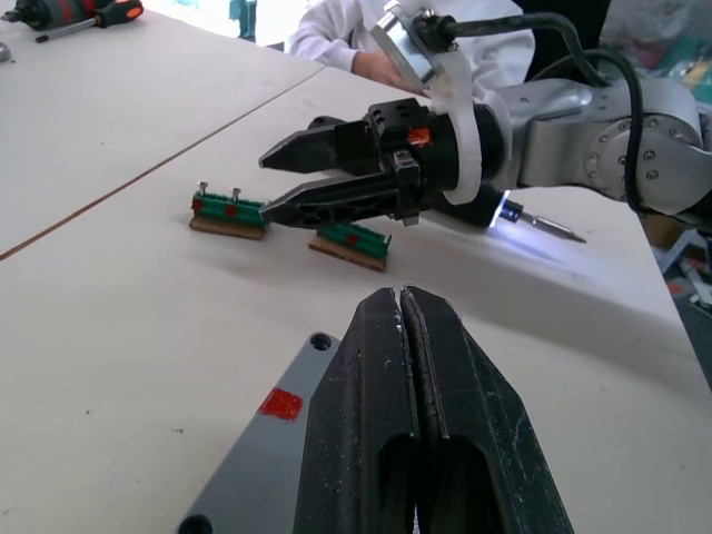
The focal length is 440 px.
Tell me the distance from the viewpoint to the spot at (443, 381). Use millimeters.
65 mm.

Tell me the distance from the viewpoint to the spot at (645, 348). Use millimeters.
280 mm.

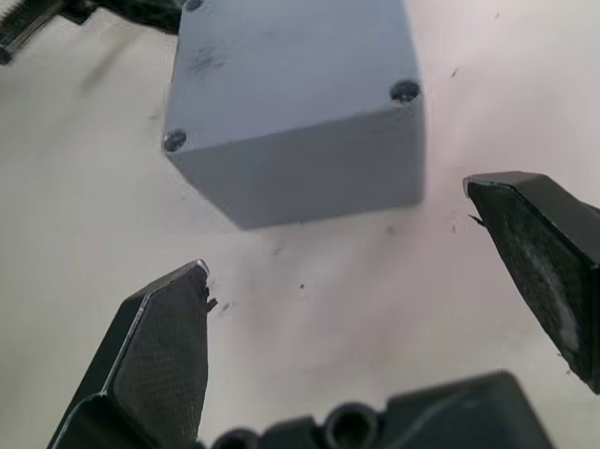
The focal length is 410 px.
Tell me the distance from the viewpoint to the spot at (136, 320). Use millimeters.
76 mm.

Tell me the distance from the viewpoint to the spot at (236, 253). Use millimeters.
148 mm.

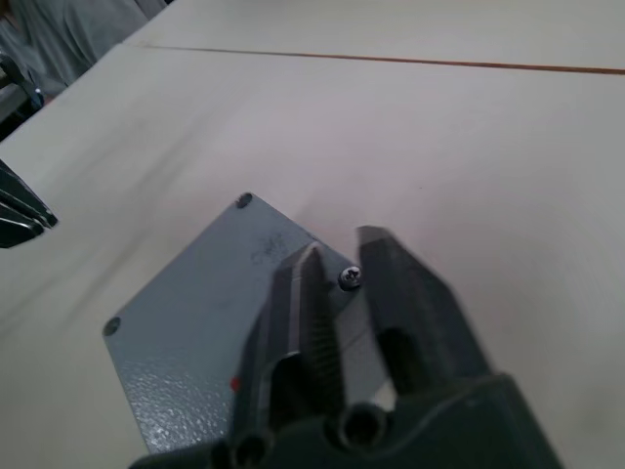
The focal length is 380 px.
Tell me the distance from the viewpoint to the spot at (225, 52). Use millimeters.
359 mm.

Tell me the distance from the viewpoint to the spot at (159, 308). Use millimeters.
127 mm.

